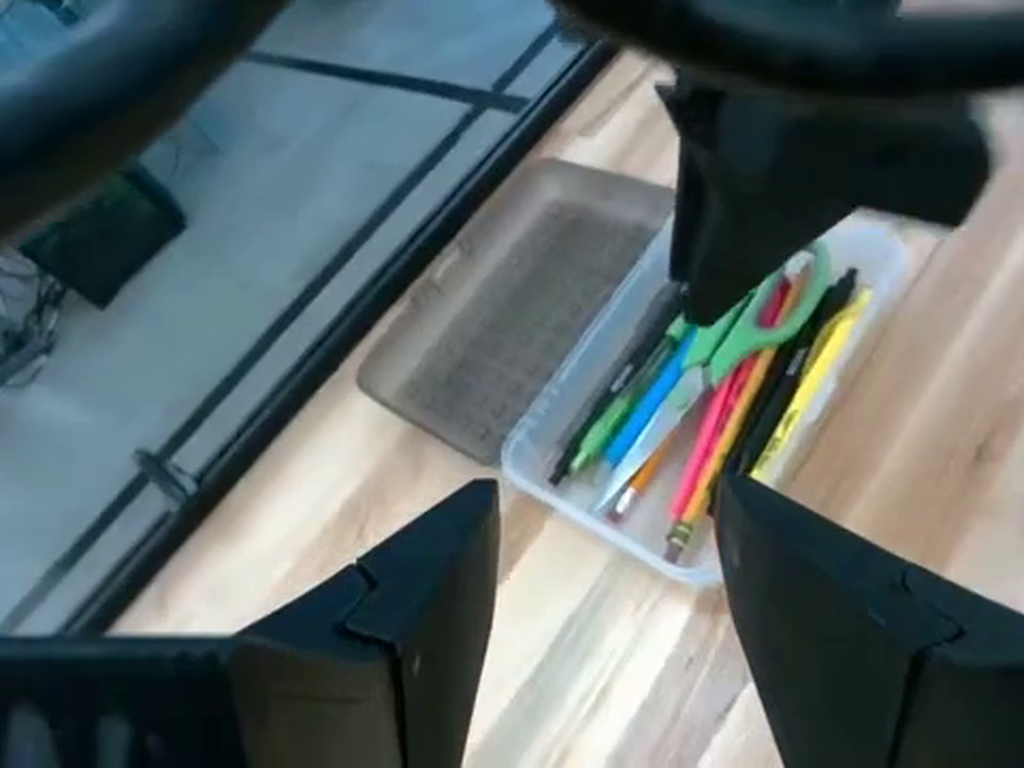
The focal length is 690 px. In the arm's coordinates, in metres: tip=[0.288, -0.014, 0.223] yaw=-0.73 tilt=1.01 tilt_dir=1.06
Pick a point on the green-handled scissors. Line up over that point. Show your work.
Green-handled scissors: at (769, 321)
Spot straight below the gripper: (754, 746)
Offset right in the image ~ 0.044 m
Offset up in the image ~ 0.204 m
Image right, in the arm's axes = (cos(yaw), sin(yaw)) = (cos(-0.73), sin(-0.73)) = (0.745, -0.667)
Image up, in the arm's axes = (-sin(yaw), cos(yaw)) = (0.667, 0.745)
Move = offset right * image right + offset up * image up = 0.044 * (0.745, -0.667) + 0.204 * (0.667, 0.745) = (0.169, 0.123) m
Target = tip + move = (0.288, -0.014) + (0.169, 0.123) = (0.457, 0.109) m
Length of the move = sqrt(0.169**2 + 0.123**2) = 0.209 m
Lined up before moving (within 0.02 m)? 0.209 >= 0.02, so no
